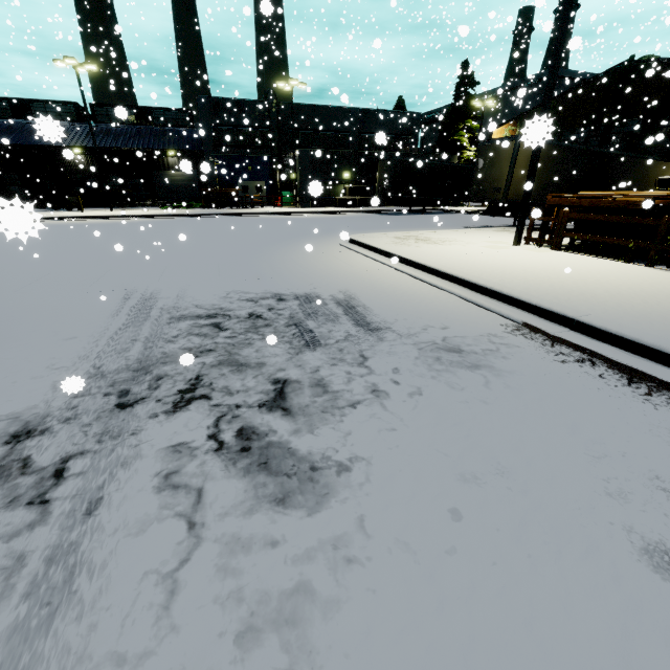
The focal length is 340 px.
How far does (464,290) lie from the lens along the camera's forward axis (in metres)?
7.06

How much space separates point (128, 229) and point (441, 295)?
17924 mm

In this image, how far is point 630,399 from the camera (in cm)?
354

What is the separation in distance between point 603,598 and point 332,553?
150 cm

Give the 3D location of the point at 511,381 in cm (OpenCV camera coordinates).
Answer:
(204, 54, 387)

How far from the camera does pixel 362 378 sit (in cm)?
392

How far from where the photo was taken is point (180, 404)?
345cm

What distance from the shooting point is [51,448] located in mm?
2861

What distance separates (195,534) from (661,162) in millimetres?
27201

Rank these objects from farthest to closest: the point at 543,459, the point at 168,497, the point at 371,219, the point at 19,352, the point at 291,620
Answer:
the point at 371,219 > the point at 19,352 > the point at 543,459 > the point at 168,497 > the point at 291,620

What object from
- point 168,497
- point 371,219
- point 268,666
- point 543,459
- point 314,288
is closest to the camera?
point 268,666

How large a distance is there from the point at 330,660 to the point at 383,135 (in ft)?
17.4

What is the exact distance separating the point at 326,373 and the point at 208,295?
13.3 feet

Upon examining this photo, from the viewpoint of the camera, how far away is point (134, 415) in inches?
130

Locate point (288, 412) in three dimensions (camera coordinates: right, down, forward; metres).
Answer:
(-0.46, 0.77, 3.32)

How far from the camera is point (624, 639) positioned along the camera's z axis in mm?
1661

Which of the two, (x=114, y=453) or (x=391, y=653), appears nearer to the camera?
(x=391, y=653)

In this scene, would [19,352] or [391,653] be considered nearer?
[391,653]

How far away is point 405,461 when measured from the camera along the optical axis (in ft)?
8.98

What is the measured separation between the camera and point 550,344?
4789 millimetres

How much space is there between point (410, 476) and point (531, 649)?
1.12m

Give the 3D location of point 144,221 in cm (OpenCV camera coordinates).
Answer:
(-1271, -760, 2241)

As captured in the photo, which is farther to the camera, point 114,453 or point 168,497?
point 114,453
